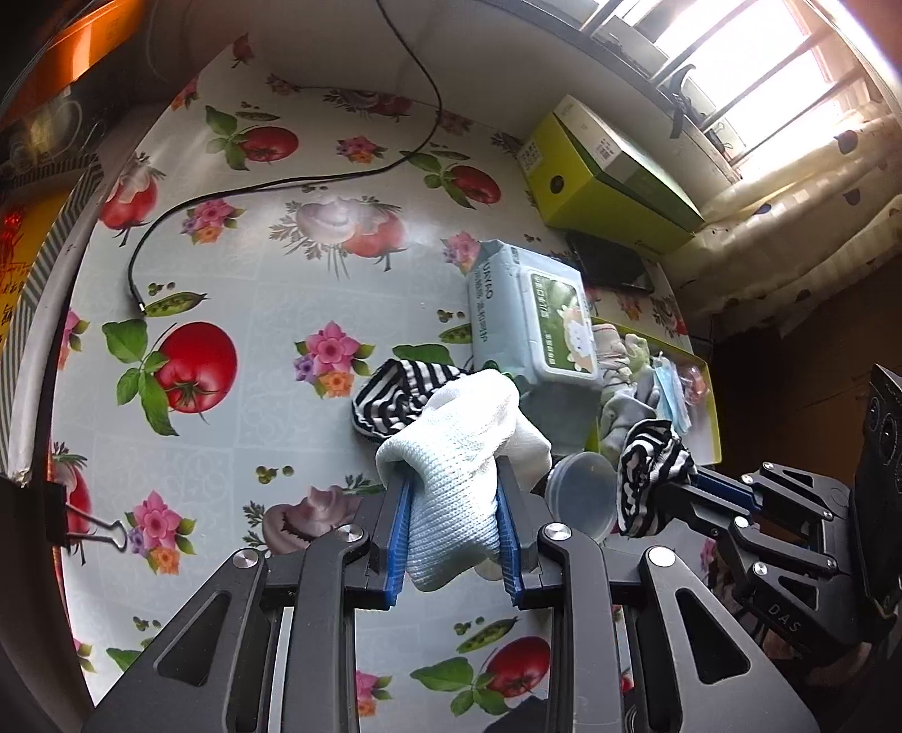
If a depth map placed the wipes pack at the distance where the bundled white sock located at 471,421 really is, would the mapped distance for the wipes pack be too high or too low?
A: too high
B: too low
B
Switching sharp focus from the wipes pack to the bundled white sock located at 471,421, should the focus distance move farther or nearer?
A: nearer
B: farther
A
